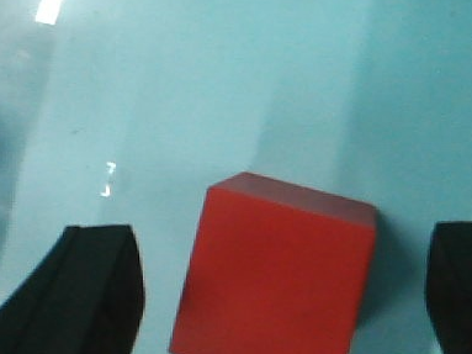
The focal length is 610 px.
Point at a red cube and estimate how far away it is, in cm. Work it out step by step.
Location: (276, 295)
Endpoints: (190, 263), (360, 306)
Size in the image = sqrt((360 - 190)**2 + (306 - 263)**2) = 175 px
Real size ~ 3.4 cm
Distance from the camera = focal length * real size / size in the image = 610 * 3.4 / 175 = 11.9 cm
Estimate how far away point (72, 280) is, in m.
0.10
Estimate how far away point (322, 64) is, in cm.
15.5
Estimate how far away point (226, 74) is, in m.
0.16
